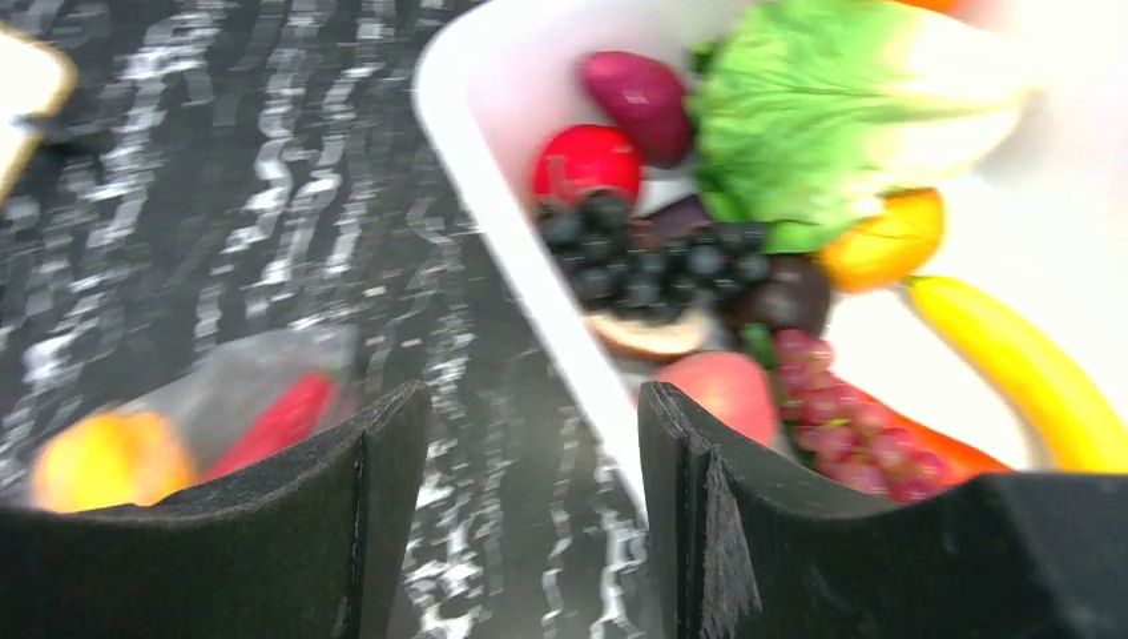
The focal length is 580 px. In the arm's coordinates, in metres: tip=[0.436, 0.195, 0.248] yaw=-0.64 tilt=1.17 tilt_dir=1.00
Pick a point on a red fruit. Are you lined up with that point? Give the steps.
Red fruit: pixel (589, 160)
Spot straight below the gripper: (599, 453)
Offset right in the picture ≈ 0.005 m
Offset up in the picture ≈ 0.158 m
Picture right, in the arm's axes = (cos(yaw), sin(yaw)) = (cos(-0.64), sin(-0.64)) = (0.802, -0.597)
Picture up, in the arm's axes = (-sin(yaw), cos(yaw)) = (0.597, 0.802)
Move = offset right × picture right + offset up × picture up = 0.005 × (0.802, -0.597) + 0.158 × (0.597, 0.802) = (0.098, 0.124) m
New position = tip + move = (0.436, 0.195) + (0.098, 0.124) = (0.534, 0.319) m
Distance to move = √(0.098² + 0.124²) = 0.158 m
Lined up (within 0.02 m)? 0.158 ≥ 0.02, so no
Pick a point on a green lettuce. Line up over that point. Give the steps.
Green lettuce: pixel (859, 96)
Spot straight below the gripper: (599, 453)
Offset right in the picture ≈ 0.144 m
Offset up in the picture ≈ 0.165 m
Picture right, in the arm's axes = (cos(yaw), sin(yaw)) = (cos(-0.64), sin(-0.64)) = (0.802, -0.597)
Picture up, in the arm's axes = (-sin(yaw), cos(yaw)) = (0.597, 0.802)
Move = offset right × picture right + offset up × picture up = 0.144 × (0.802, -0.597) + 0.165 × (0.597, 0.802) = (0.214, 0.046) m
New position = tip + move = (0.436, 0.195) + (0.214, 0.046) = (0.650, 0.241) m
Distance to move = √(0.214² + 0.046²) = 0.219 m
Lined up before the move (within 0.02 m)? 0.219 ≥ 0.02, so no
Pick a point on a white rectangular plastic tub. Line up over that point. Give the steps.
White rectangular plastic tub: pixel (1035, 238)
Spot straight below the gripper: (599, 453)
Offset right in the picture ≈ 0.271 m
Offset up in the picture ≈ 0.122 m
Picture right, in the arm's axes = (cos(yaw), sin(yaw)) = (cos(-0.64), sin(-0.64)) = (0.802, -0.597)
Picture up, in the arm's axes = (-sin(yaw), cos(yaw)) = (0.597, 0.802)
Move = offset right × picture right + offset up × picture up = 0.271 × (0.802, -0.597) + 0.122 × (0.597, 0.802) = (0.290, -0.064) m
New position = tip + move = (0.436, 0.195) + (0.290, -0.064) = (0.726, 0.131) m
Distance to move = √(0.290² + (-0.064)²) = 0.297 m
Lined up before the move (within 0.02 m)? 0.297 ≥ 0.02, so no
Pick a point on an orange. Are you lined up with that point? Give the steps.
Orange: pixel (886, 246)
Spot straight below the gripper: (599, 453)
Offset right in the picture ≈ 0.169 m
Offset up in the picture ≈ 0.107 m
Picture right, in the arm's axes = (cos(yaw), sin(yaw)) = (cos(-0.64), sin(-0.64)) = (0.802, -0.597)
Picture up, in the arm's axes = (-sin(yaw), cos(yaw)) = (0.597, 0.802)
Move = offset right × picture right + offset up × picture up = 0.169 × (0.802, -0.597) + 0.107 × (0.597, 0.802) = (0.199, -0.015) m
New position = tip + move = (0.436, 0.195) + (0.199, -0.015) = (0.635, 0.180) m
Distance to move = √(0.199² + (-0.015)²) = 0.200 m
Lined up (within 0.02 m)? 0.200 ≥ 0.02, so no
